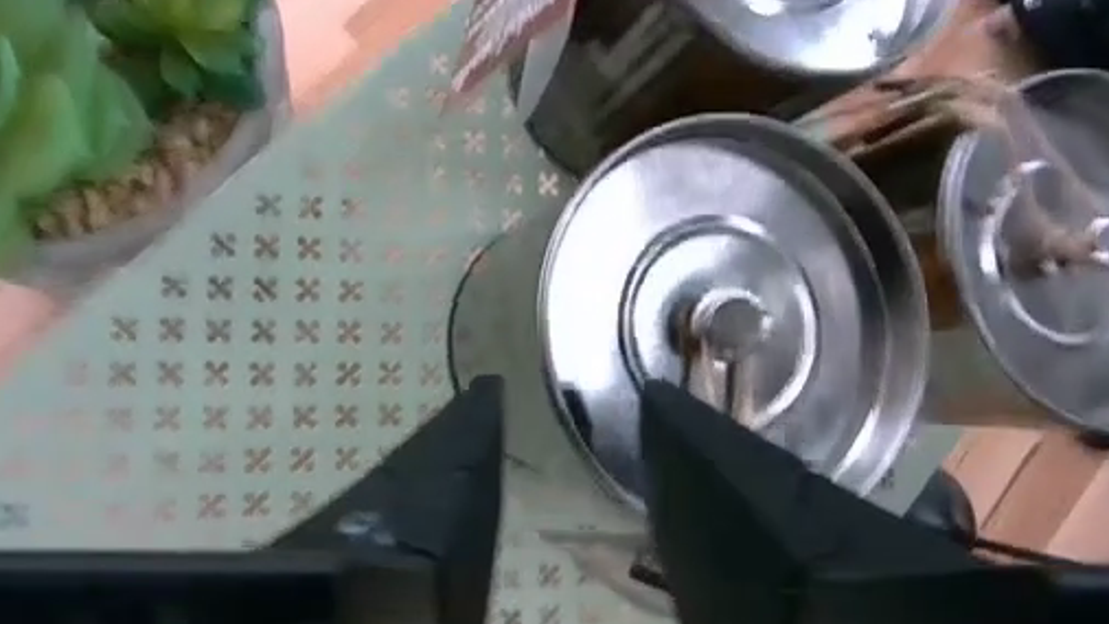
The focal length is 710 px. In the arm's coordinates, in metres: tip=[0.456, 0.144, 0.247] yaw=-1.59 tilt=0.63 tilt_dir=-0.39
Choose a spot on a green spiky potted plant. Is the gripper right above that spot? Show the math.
Green spiky potted plant: at (3, 75)
Where the gripper would land: (569, 424)
Gap right in the picture: about -0.114 m
Gap up in the picture: about 0.080 m
Picture right, in the arm's axes = (cos(yaw), sin(yaw)) = (cos(-1.59), sin(-1.59)) = (-0.019, -1.000)
Picture up, in the arm's axes = (-sin(yaw), cos(yaw)) = (1.000, -0.019)
Move = gap right * picture right + gap up * picture up = -0.114 * (-0.019, -1.000) + 0.080 * (1.000, -0.019) = (0.082, 0.112) m
Goal = tip + move = (0.456, 0.144) + (0.082, 0.112) = (0.538, 0.256) m
Distance to move = sqrt(0.082^2 + 0.112^2) = 0.139 m
Lined up (within 0.02 m)? 0.139 >= 0.02, so no
